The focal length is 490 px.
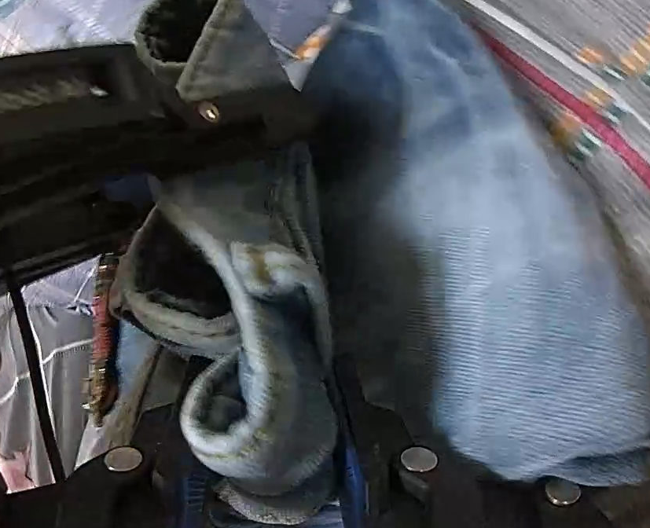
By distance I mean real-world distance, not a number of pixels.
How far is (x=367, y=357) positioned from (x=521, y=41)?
0.363 feet

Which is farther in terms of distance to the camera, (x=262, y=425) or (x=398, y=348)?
(x=398, y=348)

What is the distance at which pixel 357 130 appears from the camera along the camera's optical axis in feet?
0.475

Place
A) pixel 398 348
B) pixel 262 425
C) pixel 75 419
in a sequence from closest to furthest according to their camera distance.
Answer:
pixel 262 425
pixel 398 348
pixel 75 419

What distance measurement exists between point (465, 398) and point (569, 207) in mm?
46

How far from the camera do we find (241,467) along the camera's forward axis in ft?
0.295

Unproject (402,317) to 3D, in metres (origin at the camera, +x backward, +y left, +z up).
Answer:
(-0.117, -0.019, -0.013)

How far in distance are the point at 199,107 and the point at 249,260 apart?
0.036 m

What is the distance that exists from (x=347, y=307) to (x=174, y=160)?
0.199 feet

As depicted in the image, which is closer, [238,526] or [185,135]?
[185,135]

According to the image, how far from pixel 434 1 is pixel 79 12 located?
36.1 cm

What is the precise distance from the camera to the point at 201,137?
0.101 meters

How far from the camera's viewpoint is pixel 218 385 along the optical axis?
95 mm

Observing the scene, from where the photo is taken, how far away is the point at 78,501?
0.064 metres

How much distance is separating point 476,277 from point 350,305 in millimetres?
40

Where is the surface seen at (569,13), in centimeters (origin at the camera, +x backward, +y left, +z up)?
(-12.3, -7.9, 7.6)

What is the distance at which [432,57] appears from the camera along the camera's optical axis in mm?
127

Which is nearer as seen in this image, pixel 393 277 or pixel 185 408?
pixel 185 408

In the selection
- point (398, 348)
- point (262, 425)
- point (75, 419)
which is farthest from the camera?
point (75, 419)

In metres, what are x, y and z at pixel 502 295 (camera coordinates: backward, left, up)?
(-0.096, -0.037, -0.007)

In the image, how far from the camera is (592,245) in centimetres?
8.9

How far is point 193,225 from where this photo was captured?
9.9 centimetres

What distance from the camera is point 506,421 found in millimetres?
90
